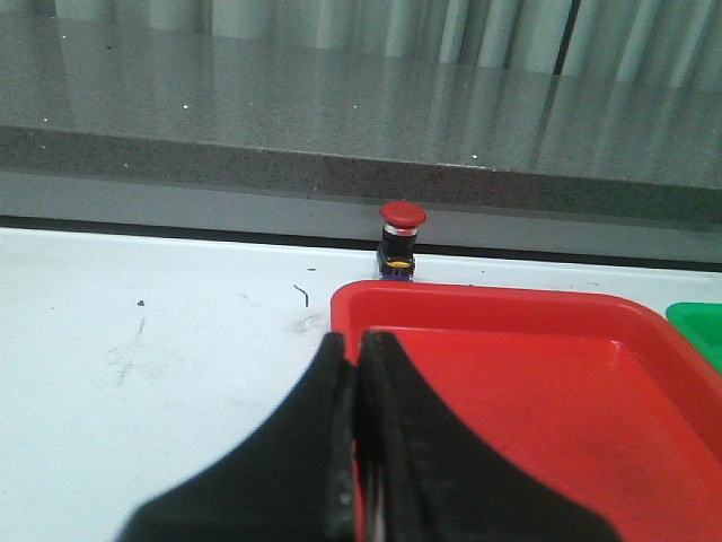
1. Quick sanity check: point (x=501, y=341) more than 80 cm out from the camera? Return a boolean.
false
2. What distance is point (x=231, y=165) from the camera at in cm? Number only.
50.4
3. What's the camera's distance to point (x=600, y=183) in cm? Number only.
53.2
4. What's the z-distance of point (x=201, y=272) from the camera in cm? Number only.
48.1
